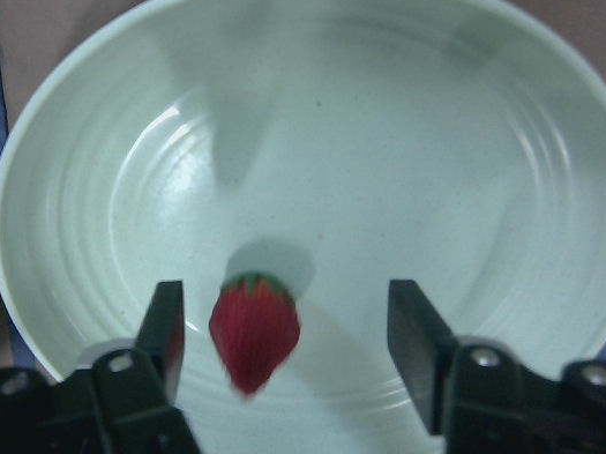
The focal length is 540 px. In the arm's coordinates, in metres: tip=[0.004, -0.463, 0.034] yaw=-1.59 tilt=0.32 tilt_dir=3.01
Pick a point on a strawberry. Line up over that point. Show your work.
Strawberry: at (255, 327)
Where the gripper would land: (286, 245)
Error right in the picture ≈ -0.011 m
Error up in the picture ≈ -0.024 m
Picture right, in the arm's axes = (cos(yaw), sin(yaw)) = (cos(-1.59), sin(-1.59)) = (-0.019, -1.000)
Picture up, in the arm's axes = (-sin(yaw), cos(yaw)) = (1.000, -0.019)
Move = error right · picture right + error up · picture up = -0.011 · (-0.019, -1.000) + (-0.024) · (1.000, -0.019) = (-0.024, 0.011) m
New position = tip + move = (0.004, -0.463) + (-0.024, 0.011) = (-0.020, -0.452) m
Distance to move = √((-0.024)² + 0.011²) = 0.026 m
Lined up to begin with (within 0.02 m)? 0.026 ≥ 0.02, so no
